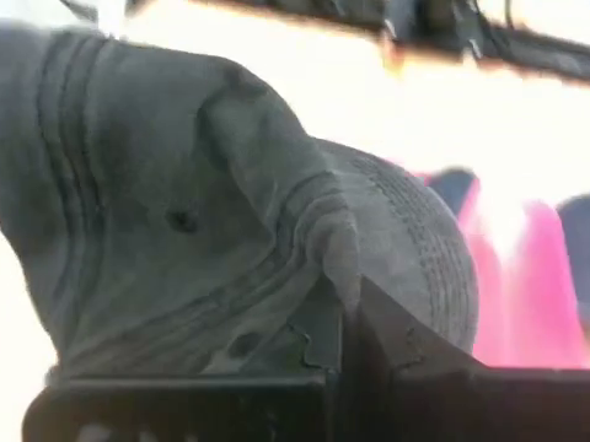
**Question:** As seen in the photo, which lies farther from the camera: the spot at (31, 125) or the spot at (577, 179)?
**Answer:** spot at (577, 179)

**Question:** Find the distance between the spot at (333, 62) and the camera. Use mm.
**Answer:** 477

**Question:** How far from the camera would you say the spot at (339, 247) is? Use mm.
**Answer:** 99

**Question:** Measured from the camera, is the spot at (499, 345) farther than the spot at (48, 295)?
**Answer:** yes

